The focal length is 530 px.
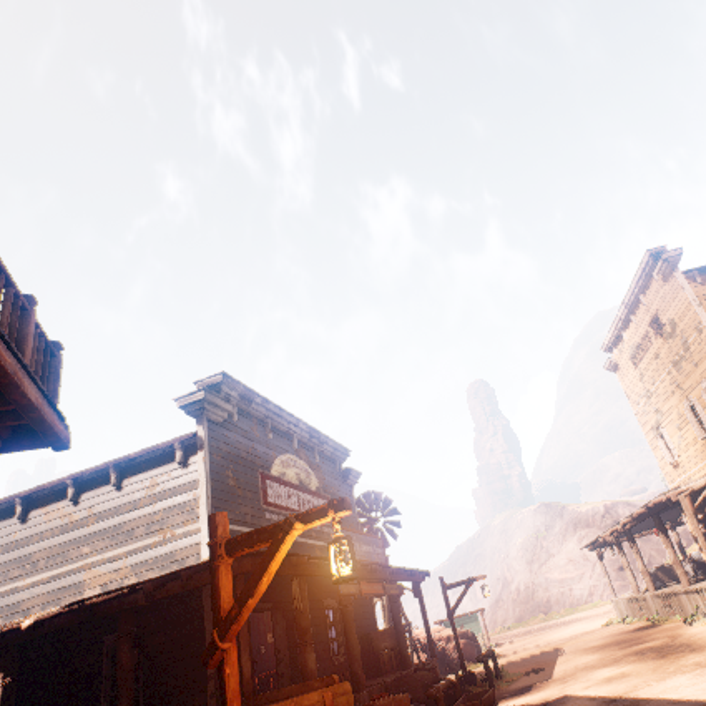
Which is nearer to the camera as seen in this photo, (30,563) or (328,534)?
(30,563)

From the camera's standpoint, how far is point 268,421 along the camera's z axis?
16.9 meters

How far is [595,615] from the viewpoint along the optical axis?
118 ft

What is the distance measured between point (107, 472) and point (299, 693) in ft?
29.2

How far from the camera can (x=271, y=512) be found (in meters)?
15.4

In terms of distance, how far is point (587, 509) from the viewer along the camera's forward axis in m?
60.4

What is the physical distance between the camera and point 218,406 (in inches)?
556

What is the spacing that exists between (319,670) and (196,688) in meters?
4.82

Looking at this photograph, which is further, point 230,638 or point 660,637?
point 660,637

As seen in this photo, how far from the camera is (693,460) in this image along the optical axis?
21708 millimetres

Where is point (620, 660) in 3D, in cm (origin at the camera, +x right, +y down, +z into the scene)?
(699, 797, 1333)

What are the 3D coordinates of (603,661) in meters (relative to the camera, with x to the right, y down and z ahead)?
(6.78, 8.27, 13.83)

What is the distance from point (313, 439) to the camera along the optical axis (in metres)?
19.5

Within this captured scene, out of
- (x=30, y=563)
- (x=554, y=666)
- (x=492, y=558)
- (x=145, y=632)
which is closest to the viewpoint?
(x=145, y=632)

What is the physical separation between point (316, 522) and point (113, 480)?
10.2 meters

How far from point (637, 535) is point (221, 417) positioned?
80.7 feet

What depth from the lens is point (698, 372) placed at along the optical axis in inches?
763

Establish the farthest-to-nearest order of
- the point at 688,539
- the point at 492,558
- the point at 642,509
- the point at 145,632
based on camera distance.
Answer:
the point at 492,558 → the point at 688,539 → the point at 642,509 → the point at 145,632

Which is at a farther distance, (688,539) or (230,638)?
(688,539)

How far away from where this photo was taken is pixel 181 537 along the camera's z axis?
499 inches

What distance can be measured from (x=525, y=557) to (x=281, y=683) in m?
57.1

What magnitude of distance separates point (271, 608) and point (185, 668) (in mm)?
2609

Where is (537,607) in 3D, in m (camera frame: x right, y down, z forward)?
(19.82, 26.89, 55.40)
